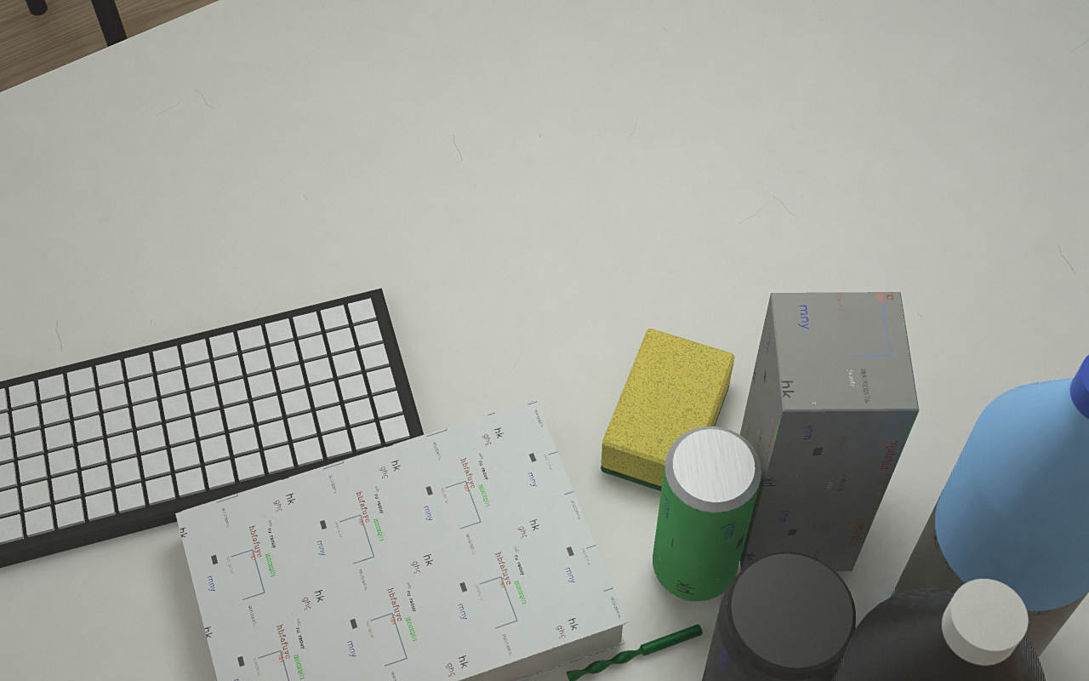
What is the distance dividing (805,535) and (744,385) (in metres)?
0.147

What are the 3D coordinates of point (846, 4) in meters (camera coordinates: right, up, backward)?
(0.240, 0.266, -1.190)

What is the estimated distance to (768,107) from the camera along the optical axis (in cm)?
113.4

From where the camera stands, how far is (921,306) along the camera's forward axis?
103.8cm

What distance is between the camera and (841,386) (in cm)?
76.8

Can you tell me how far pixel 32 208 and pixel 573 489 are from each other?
46.0 cm

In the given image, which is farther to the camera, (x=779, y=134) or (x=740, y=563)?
(x=779, y=134)

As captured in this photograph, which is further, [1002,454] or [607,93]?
[607,93]

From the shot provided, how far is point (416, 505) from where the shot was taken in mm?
921

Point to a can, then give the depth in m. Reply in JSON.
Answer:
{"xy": [704, 512], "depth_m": 0.814}

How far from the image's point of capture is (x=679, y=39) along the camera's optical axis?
1171 millimetres

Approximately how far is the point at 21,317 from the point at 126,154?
0.152m

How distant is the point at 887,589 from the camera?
0.927m

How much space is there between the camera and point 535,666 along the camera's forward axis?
0.891 m

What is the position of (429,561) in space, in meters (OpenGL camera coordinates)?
(-0.069, -0.132, -0.901)

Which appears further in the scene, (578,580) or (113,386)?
(113,386)

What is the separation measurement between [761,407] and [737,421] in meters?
0.152

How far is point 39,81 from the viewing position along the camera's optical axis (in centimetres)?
115.2
